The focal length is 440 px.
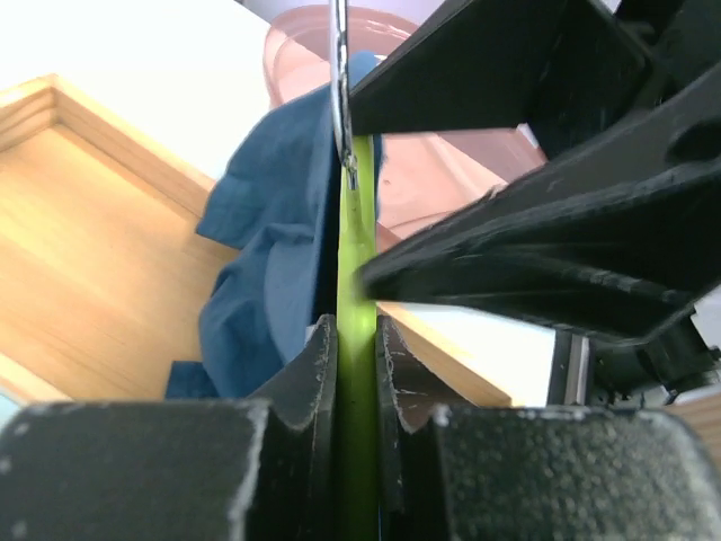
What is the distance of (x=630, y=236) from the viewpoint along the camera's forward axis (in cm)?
10.8

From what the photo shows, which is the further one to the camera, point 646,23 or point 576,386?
point 576,386

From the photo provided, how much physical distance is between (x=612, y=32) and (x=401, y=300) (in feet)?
0.359

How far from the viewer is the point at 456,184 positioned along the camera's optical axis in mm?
658

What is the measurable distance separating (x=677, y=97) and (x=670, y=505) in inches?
3.61

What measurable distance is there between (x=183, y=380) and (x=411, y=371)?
1.010 ft

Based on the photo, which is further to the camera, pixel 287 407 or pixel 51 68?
pixel 51 68

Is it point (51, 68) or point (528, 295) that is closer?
point (528, 295)

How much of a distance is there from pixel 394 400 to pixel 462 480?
0.045 metres

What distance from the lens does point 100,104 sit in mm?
426

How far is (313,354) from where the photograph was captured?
0.352 feet

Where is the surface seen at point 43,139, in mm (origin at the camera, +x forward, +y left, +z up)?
(431, 318, 133)

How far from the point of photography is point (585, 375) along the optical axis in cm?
55.1

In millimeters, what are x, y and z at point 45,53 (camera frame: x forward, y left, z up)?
(489, 357, 247)

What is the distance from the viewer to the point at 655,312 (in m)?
0.123

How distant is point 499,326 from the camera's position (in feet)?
1.811

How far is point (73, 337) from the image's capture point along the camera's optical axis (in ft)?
1.169
